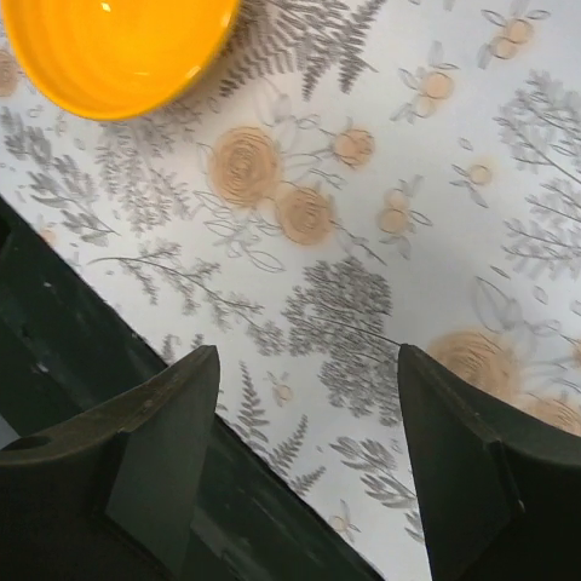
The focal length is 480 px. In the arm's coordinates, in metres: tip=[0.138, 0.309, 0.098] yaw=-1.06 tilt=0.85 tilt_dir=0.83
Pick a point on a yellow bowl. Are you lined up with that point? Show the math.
Yellow bowl: pixel (110, 59)
Spot straight below the gripper: (368, 323)
Error right in the picture ≈ -0.125 m
Error up in the picture ≈ 0.129 m
Picture right, in the arm's axes = (cos(yaw), sin(yaw)) = (cos(-1.06), sin(-1.06)) = (0.489, -0.872)
Picture up, in the arm's axes = (-sin(yaw), cos(yaw)) = (0.872, 0.489)
Move = error right × picture right + error up × picture up = -0.125 × (0.489, -0.872) + 0.129 × (0.872, 0.489) = (0.051, 0.172) m
Goal = tip + move = (0.138, 0.309) + (0.051, 0.172) = (0.189, 0.481) m
Distance to move = √(0.051² + 0.172²) = 0.179 m
Lined up (within 0.02 m)? 0.179 ≥ 0.02, so no
